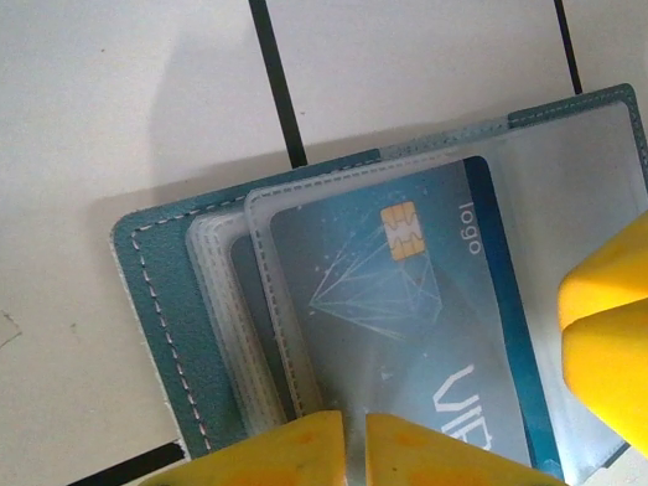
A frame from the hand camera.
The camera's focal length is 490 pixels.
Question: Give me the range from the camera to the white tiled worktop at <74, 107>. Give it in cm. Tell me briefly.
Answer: Depth: 9.0 centimeters.

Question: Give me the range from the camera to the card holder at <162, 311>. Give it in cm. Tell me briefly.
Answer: Depth: 8.7 centimeters.

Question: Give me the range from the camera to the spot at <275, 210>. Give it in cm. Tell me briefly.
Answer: Depth: 9.1 centimeters.

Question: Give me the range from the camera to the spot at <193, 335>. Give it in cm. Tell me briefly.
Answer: Depth: 8.8 centimeters.

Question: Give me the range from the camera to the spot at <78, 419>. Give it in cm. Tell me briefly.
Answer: Depth: 8.5 centimeters.

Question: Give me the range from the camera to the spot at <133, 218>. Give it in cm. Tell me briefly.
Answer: Depth: 8.7 centimeters.

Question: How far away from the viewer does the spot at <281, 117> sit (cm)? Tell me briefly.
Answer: The spot at <281, 117> sits about 10.7 centimeters away.

